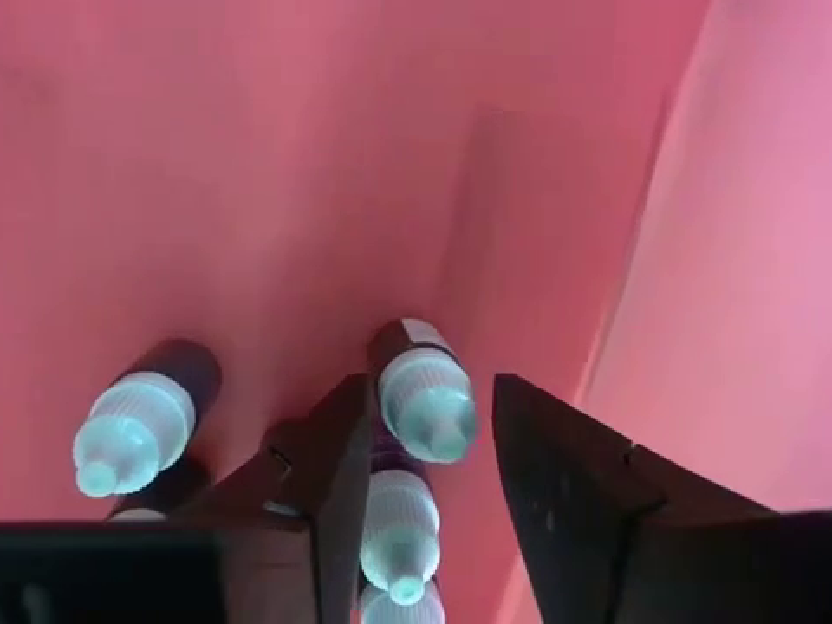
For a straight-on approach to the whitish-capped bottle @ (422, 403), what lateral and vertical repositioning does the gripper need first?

Left: 0.5 cm; up: 0.8 cm.

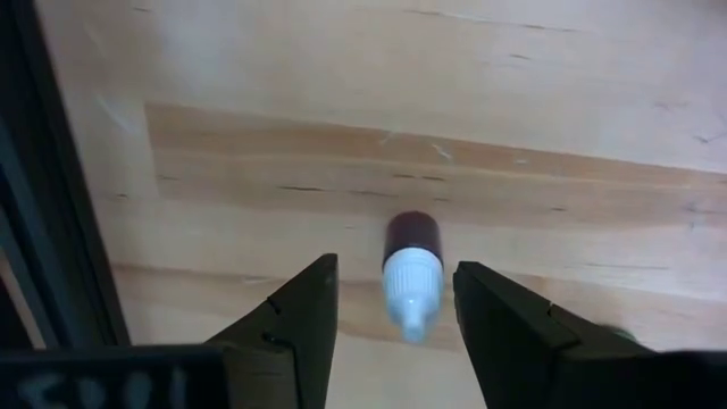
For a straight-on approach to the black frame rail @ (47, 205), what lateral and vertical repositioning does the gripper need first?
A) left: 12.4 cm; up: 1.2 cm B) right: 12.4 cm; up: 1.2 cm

A

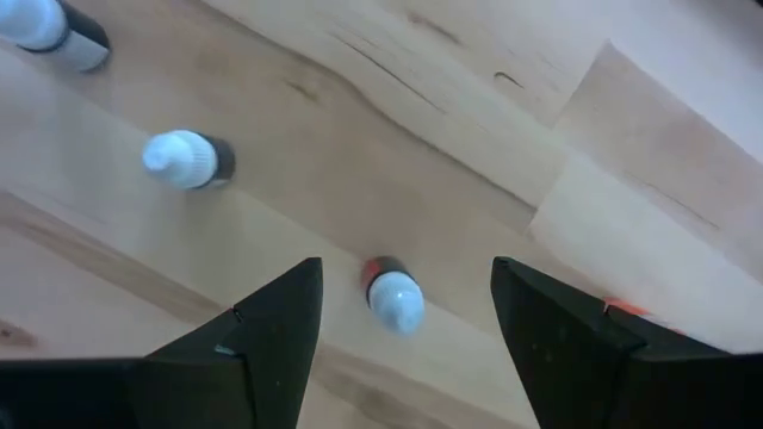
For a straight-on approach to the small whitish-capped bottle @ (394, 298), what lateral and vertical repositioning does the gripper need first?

Left: 0.6 cm; down: 1.2 cm.

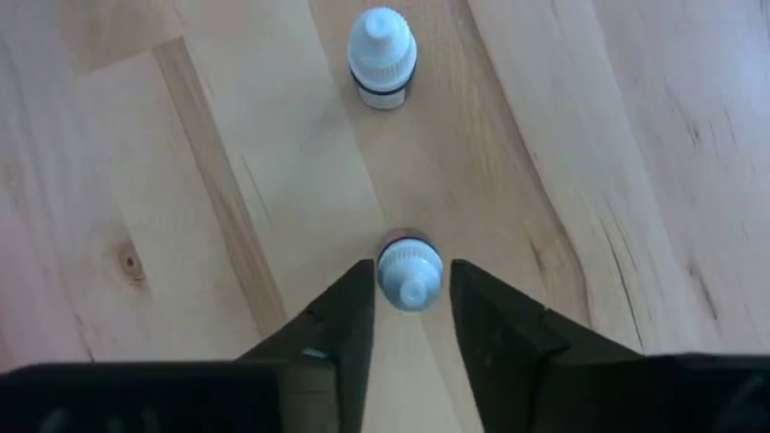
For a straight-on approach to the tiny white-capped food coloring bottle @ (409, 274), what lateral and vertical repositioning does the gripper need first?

Left: 0.4 cm; up: 0.8 cm.

